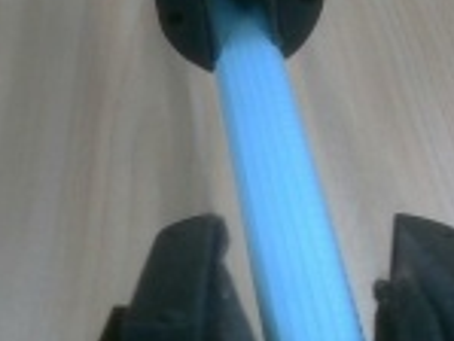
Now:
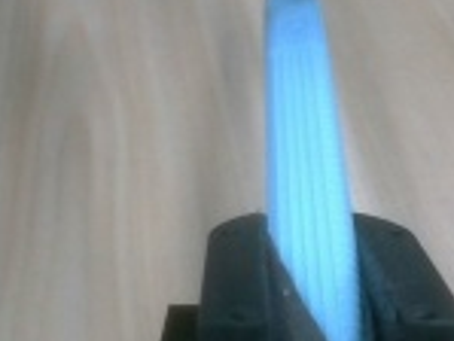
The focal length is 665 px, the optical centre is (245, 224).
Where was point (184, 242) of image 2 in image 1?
hidden
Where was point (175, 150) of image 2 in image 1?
hidden
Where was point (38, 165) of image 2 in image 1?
[111, 159]
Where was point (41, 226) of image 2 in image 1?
[114, 226]
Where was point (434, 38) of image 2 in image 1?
out of view
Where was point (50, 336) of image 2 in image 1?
out of view
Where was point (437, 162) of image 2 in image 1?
out of view
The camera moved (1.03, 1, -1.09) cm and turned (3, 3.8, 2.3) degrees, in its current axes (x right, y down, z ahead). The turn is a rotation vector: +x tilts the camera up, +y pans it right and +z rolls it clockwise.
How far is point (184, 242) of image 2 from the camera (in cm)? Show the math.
Match in image 1: hidden, so can't triangulate
Depth ≈ 17.0 cm
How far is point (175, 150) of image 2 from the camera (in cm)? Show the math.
Match in image 1: hidden, so can't triangulate
Depth ≈ 19.0 cm
